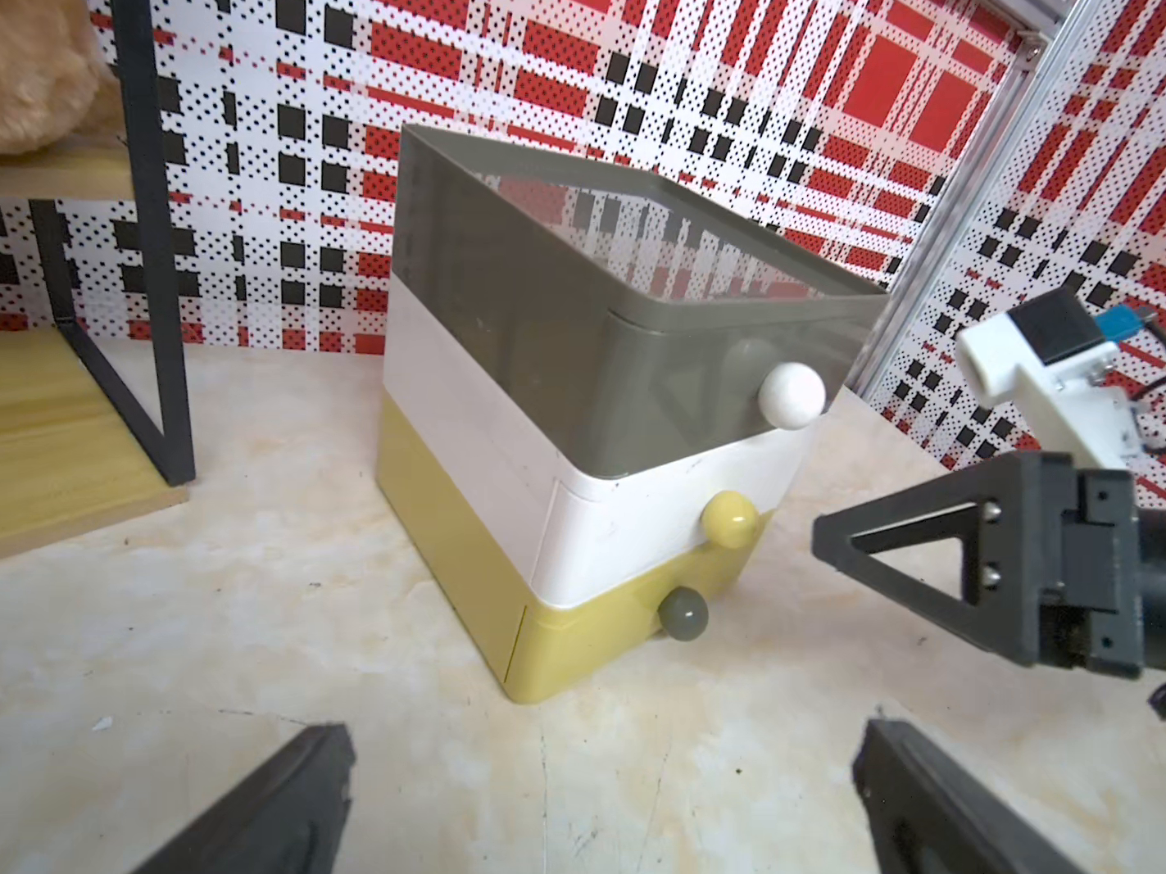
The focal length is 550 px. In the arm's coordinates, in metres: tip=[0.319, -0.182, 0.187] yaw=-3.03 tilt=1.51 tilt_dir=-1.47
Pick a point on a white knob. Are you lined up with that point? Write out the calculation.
White knob: pixel (794, 388)
Spot straight below the gripper: below the picture
Gap right in the picture: about 0.084 m
Gap up in the picture: about 0.162 m
Picture right, in the arm's axes = (cos(yaw), sin(yaw)) = (cos(-3.03), sin(-3.03)) = (-0.994, -0.111)
Picture up, in the arm's axes = (-sin(yaw), cos(yaw)) = (0.111, -0.994)
Move = gap right * picture right + gap up * picture up = 0.084 * (-0.994, -0.111) + 0.162 * (0.111, -0.994) = (-0.066, -0.170) m
Target = tip + move = (0.319, -0.182) + (-0.066, -0.170) = (0.253, -0.352) m
Distance to move = sqrt((-0.066)^2 + (-0.170)^2) = 0.182 m
Lined up (within 0.02 m)? 0.182 >= 0.02, so no
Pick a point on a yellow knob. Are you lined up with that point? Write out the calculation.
Yellow knob: pixel (728, 518)
Spot straight below the gripper: below the picture
Gap right in the picture: about 0.084 m
Gap up in the picture: about 0.167 m
Picture right, in the arm's axes = (cos(yaw), sin(yaw)) = (cos(-3.03), sin(-3.03)) = (-0.994, -0.111)
Picture up, in the arm's axes = (-sin(yaw), cos(yaw)) = (0.111, -0.994)
Move = gap right * picture right + gap up * picture up = 0.084 * (-0.994, -0.111) + 0.167 * (0.111, -0.994) = (-0.065, -0.175) m
Target = tip + move = (0.319, -0.182) + (-0.065, -0.175) = (0.254, -0.357) m
Distance to move = sqrt((-0.065)^2 + (-0.175)^2) = 0.187 m
Lined up (within 0.02 m)? 0.187 >= 0.02, so no
